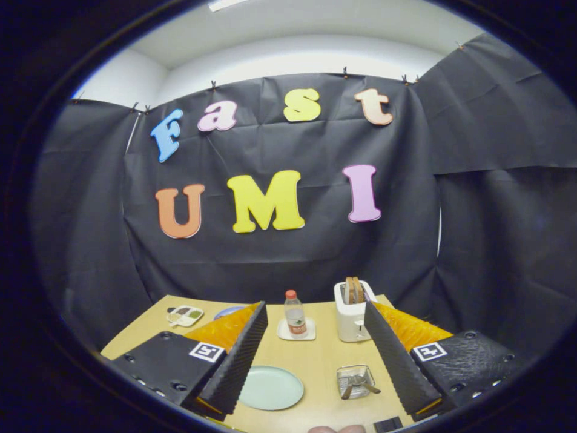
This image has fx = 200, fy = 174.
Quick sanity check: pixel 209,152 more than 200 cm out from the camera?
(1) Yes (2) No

(2) No

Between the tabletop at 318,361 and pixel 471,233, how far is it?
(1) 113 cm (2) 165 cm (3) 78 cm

(3) 78 cm

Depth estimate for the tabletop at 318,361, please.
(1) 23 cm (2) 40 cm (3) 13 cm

(2) 40 cm

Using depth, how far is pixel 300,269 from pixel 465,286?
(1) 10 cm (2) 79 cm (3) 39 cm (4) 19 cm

(2) 79 cm

